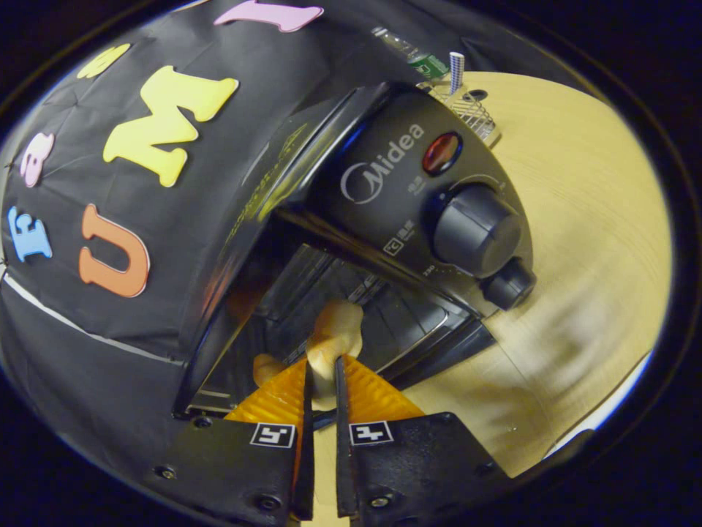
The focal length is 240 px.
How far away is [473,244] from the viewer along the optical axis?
0.083 meters

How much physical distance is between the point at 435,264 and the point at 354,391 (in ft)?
0.247

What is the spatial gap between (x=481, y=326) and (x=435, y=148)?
176 mm

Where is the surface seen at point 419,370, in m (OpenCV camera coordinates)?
(0.071, 0.118, 0.203)

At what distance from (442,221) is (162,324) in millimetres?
826

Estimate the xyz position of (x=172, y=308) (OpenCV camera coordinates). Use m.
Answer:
(-0.547, 0.158, 0.558)

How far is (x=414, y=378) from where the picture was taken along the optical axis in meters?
0.204

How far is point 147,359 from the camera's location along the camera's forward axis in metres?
0.494

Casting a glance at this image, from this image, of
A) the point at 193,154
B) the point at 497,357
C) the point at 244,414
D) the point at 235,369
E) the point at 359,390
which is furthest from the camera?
the point at 193,154

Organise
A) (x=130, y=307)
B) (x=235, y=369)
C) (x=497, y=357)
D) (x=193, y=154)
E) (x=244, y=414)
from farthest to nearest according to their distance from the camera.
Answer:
(x=130, y=307)
(x=193, y=154)
(x=235, y=369)
(x=497, y=357)
(x=244, y=414)

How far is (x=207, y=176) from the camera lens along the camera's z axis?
0.462m

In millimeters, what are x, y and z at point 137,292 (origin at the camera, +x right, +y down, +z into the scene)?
(-657, 99, 495)

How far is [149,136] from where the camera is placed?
0.338m

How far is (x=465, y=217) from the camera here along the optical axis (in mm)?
82

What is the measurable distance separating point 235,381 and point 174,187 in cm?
54.4

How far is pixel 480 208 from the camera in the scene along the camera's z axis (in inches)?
3.20

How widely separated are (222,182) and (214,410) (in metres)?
0.544

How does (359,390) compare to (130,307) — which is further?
(130,307)

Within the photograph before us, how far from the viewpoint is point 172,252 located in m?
0.508

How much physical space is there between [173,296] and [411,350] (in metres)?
0.682

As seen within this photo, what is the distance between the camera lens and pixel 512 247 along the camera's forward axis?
0.095 m

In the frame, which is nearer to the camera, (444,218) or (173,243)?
(444,218)
